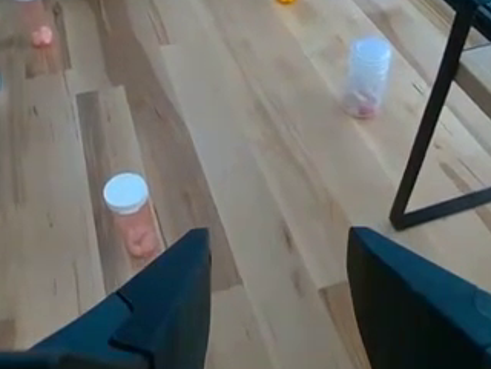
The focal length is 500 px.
> Horizontally speaking, does the white cap located at 126,189 need to move left or right to be in the middle of the image?
right
> Is the white cap located at 126,189 under 0.01 m wide? (Y/N)
N.
